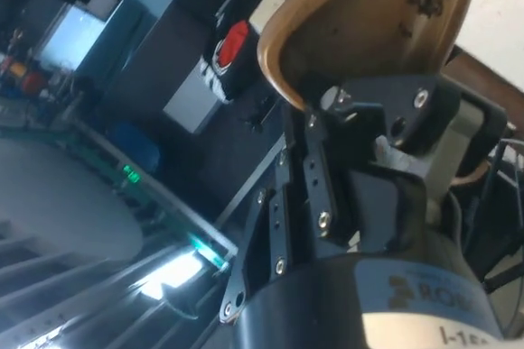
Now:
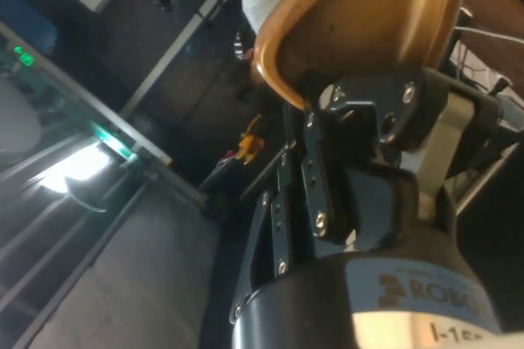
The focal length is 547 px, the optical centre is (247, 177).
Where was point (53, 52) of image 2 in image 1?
[157, 170]
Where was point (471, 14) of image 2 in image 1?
[514, 127]
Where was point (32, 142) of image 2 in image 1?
[134, 252]
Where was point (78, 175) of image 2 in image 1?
[173, 282]
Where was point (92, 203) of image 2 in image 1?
[186, 310]
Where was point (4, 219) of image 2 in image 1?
[104, 324]
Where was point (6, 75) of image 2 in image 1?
[115, 191]
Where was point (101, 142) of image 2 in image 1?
[196, 252]
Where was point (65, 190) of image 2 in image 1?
[161, 297]
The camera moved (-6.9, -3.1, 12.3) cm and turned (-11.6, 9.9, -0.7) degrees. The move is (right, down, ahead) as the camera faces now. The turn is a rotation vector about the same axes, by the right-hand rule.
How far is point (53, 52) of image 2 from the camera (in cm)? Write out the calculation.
Match in image 1: (157, 170)
Lens distortion: small
Without the rotation = (157, 170) rotated by (11.6, -9.9, 0.7) degrees = (53, 52)
Disparity in x = 53 - 53 = 0 px, too small to triangulate
Depth by eye: about 470.3 cm
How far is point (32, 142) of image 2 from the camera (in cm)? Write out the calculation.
Match in image 1: (134, 252)
Lens distortion: small
Without the rotation = (134, 252) rotated by (11.6, -9.9, 0.7) degrees = (31, 139)
Disparity in y = 139 - 142 = -3 px, too small to triangulate
Depth by eye: about 379.0 cm
